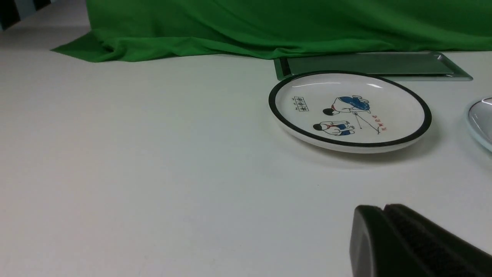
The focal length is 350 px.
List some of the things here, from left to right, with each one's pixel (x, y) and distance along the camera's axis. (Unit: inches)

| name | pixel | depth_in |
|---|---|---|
| green cloth | [128, 30] | 23.7 |
| white plate | [351, 112] | 17.4 |
| green metal tray | [417, 66] | 22.5 |

